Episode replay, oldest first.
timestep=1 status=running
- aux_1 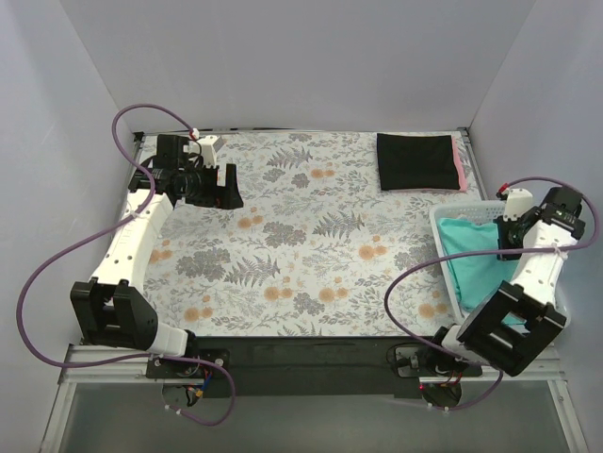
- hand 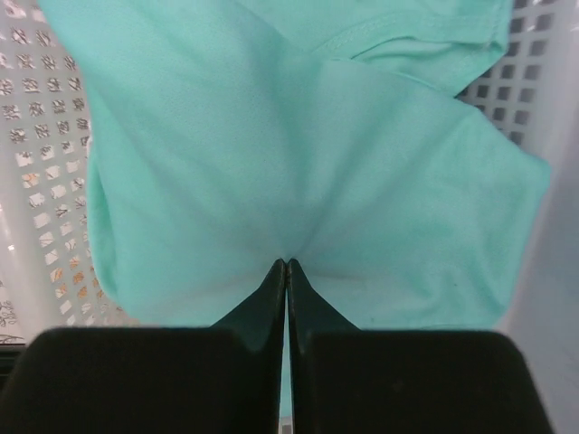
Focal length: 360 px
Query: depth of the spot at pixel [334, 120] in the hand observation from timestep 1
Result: Judging by eye, the spot at pixel [334, 120] in the hand observation from timestep 1 is 169mm from the camera.
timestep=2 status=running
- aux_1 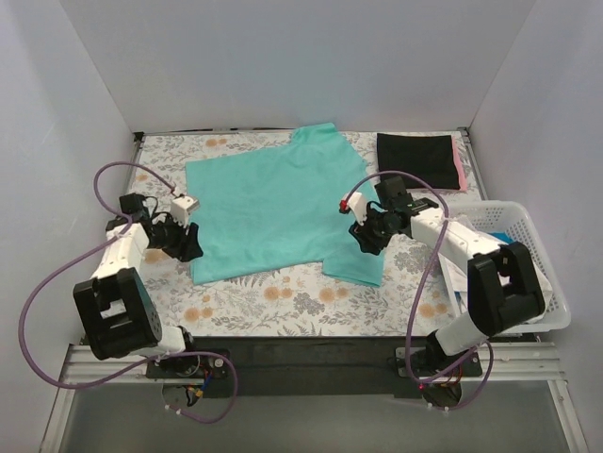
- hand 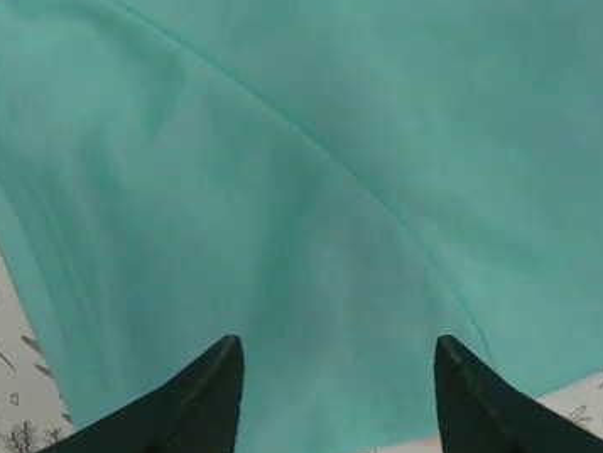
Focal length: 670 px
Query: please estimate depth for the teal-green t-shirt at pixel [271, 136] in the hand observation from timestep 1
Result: The teal-green t-shirt at pixel [271, 136] in the hand observation from timestep 1 has a depth from the camera of 167mm.
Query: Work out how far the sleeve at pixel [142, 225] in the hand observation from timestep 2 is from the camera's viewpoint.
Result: Seen from the camera, the sleeve at pixel [142, 225] in the hand observation from timestep 2 lies at a depth of 204mm.
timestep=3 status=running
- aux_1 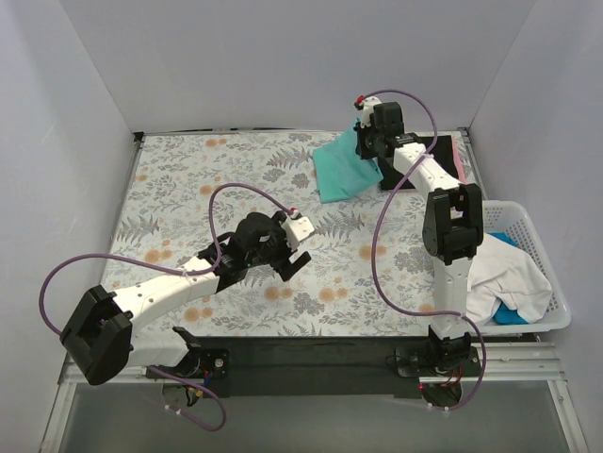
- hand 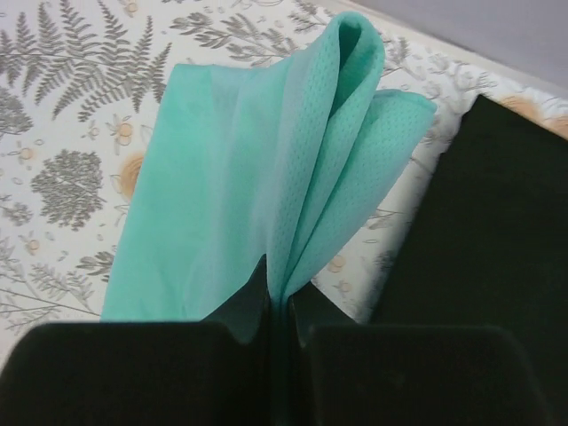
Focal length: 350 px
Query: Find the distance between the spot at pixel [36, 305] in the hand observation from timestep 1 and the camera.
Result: The distance from the camera to the spot at pixel [36, 305] in the hand observation from timestep 1 is 177mm.
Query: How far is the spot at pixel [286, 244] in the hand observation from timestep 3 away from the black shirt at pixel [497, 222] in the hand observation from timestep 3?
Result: The vector from the spot at pixel [286, 244] in the hand observation from timestep 3 to the black shirt at pixel [497, 222] in the hand observation from timestep 3 has a length of 204mm.
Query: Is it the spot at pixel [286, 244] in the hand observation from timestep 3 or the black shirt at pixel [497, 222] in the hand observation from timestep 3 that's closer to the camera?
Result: Between the spot at pixel [286, 244] in the hand observation from timestep 3 and the black shirt at pixel [497, 222] in the hand observation from timestep 3, the one more in the foreground is the spot at pixel [286, 244] in the hand observation from timestep 3.
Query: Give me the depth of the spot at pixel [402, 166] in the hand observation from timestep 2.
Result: The estimated depth of the spot at pixel [402, 166] in the hand observation from timestep 2 from the camera is 198mm.
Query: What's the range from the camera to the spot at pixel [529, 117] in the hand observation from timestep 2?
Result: In camera coordinates, the spot at pixel [529, 117] in the hand observation from timestep 2 has a depth of 193mm.
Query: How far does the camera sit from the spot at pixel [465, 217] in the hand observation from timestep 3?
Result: The spot at pixel [465, 217] in the hand observation from timestep 3 lies at roughly 237mm from the camera.
